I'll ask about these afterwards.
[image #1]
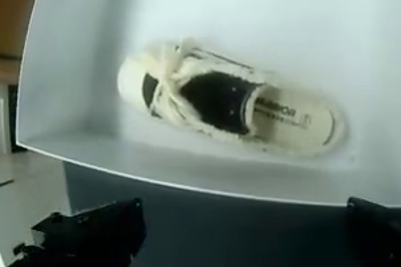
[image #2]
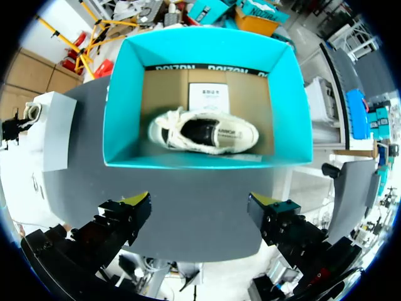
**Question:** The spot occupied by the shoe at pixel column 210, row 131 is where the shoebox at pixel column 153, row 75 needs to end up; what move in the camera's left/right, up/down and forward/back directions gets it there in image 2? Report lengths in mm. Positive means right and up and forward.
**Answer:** [160, -186, -76]

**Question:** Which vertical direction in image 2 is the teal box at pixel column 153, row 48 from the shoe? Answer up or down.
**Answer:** up

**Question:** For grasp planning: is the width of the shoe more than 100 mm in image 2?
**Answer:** Nope

